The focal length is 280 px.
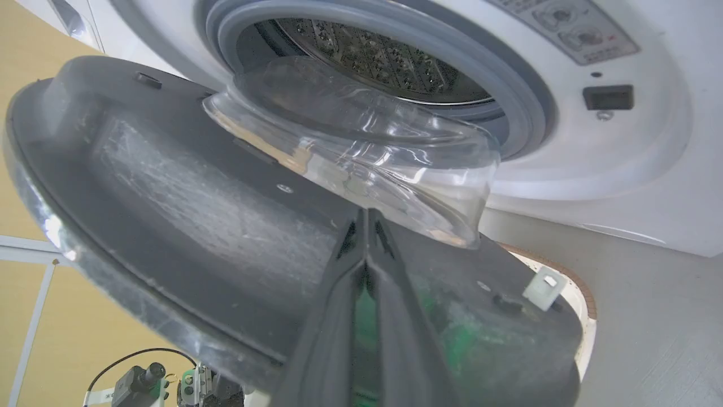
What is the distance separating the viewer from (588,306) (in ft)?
1.265

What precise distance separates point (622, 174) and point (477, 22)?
0.190 metres

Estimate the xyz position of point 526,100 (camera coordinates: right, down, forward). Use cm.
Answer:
(11.0, -6.6, 18.0)

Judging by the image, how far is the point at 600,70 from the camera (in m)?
0.129

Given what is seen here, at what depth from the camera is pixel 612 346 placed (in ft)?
1.474

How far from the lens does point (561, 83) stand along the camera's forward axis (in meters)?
0.153

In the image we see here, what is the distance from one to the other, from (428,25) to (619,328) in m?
0.592

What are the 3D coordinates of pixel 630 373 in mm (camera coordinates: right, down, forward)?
(440, 282, 425)

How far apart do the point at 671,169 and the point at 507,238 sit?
0.442 metres

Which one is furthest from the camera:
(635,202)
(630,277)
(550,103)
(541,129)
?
(630,277)

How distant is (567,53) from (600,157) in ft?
0.429

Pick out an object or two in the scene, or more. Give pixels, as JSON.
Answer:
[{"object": "steel drum", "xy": [384, 57]}, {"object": "grey rubber ring", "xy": [508, 96]}, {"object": "glass bowl", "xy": [361, 147]}]

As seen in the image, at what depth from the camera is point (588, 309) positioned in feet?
1.256

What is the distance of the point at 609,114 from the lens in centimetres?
15.9

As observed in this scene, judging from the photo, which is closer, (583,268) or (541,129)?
(541,129)

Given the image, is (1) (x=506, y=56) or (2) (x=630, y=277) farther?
(2) (x=630, y=277)

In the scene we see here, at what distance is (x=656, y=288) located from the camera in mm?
427

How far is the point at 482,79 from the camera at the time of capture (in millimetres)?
168
